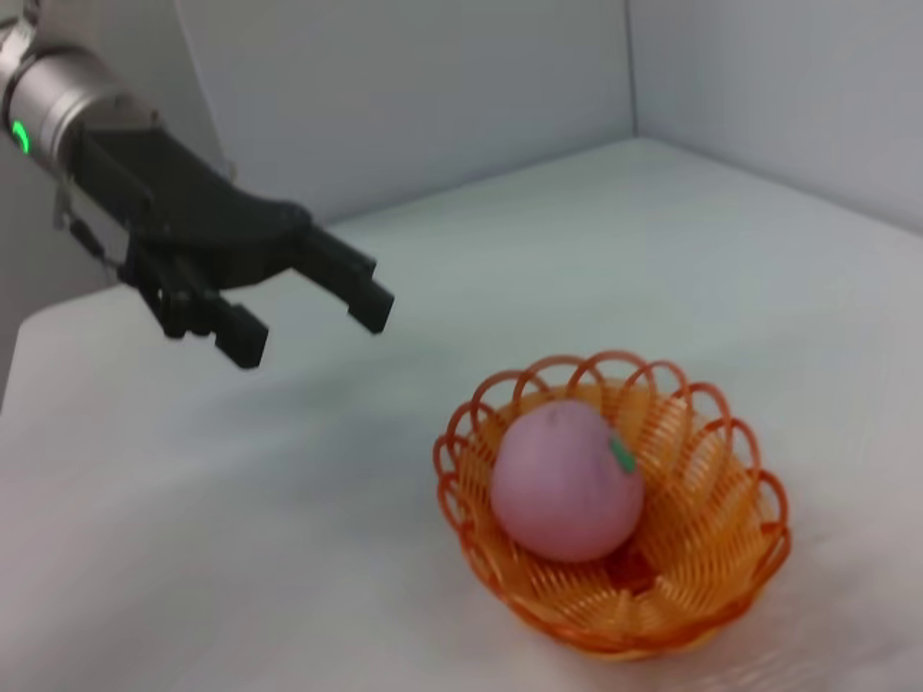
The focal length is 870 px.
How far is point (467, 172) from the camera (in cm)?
84.6
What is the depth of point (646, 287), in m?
0.581
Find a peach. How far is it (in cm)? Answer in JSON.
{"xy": [566, 483], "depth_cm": 33.5}
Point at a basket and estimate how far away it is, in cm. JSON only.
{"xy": [714, 492], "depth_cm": 35.7}
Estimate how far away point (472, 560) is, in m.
0.323
